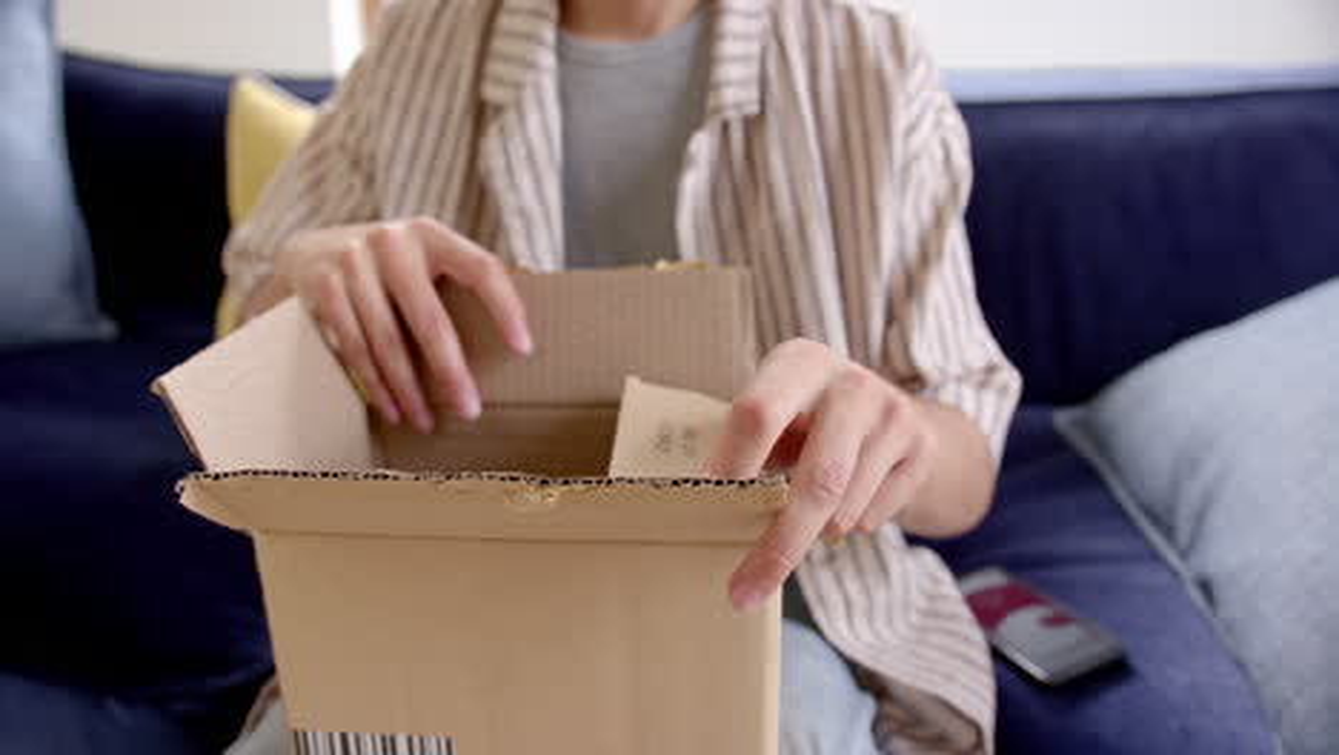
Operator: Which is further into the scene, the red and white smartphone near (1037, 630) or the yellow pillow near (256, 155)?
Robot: The yellow pillow.
